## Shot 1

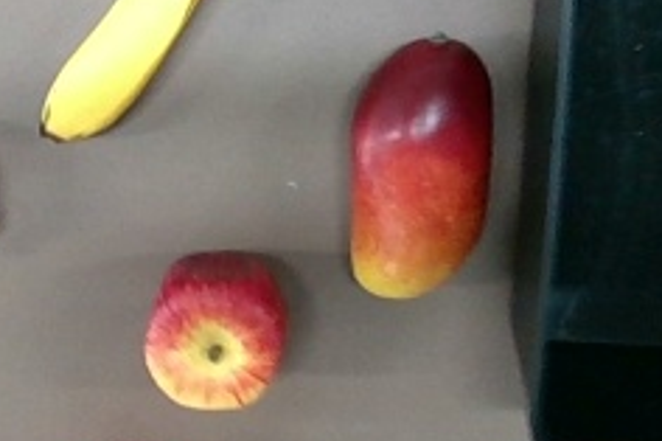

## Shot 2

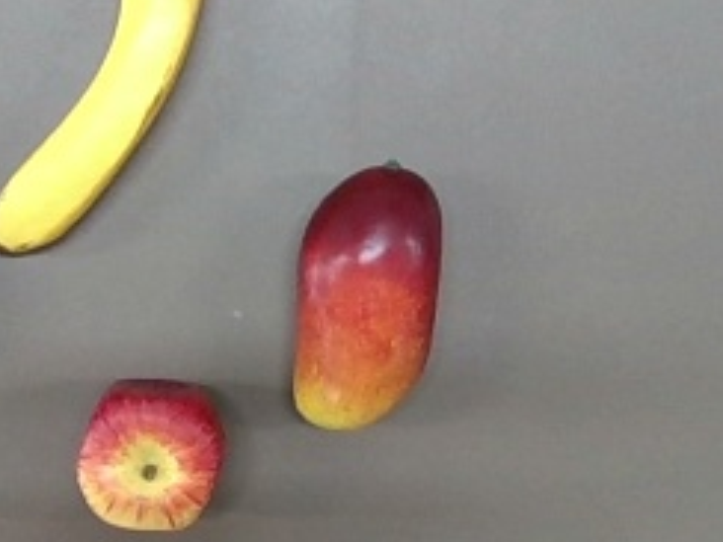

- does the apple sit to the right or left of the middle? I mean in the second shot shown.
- left
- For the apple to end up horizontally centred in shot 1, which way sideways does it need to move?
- right
